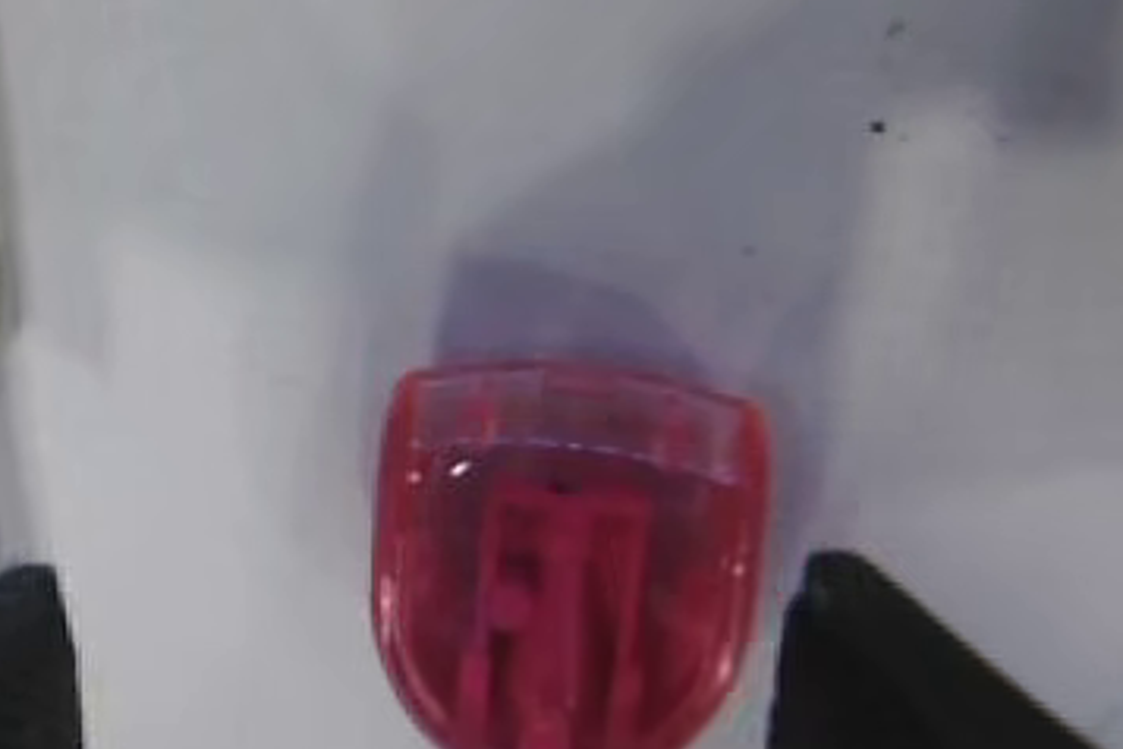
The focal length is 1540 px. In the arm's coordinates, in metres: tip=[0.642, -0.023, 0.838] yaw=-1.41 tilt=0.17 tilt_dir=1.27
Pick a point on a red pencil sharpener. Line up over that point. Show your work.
Red pencil sharpener: at (567, 511)
Where the gripper would land: (448, 464)
Gap right in the image ≈ 0.011 m
Gap up in the image ≈ -0.004 m
Image right, in the arm's axes = (cos(yaw), sin(yaw)) = (cos(-1.41), sin(-1.41)) = (0.160, -0.987)
Image up, in the arm's axes = (-sin(yaw), cos(yaw)) = (0.987, 0.160)
Move = gap right × image right + gap up × image up = 0.011 × (0.160, -0.987) + (-0.004) × (0.987, 0.160) = (-0.002, -0.011) m
Target = tip + move = (0.642, -0.023) + (-0.002, -0.011) = (0.640, -0.034) m
Distance to move = √((-0.002)² + (-0.011)²) = 0.011 m
Lined up to begin with (within 0.02 m)? 0.011 < 0.02, so yes
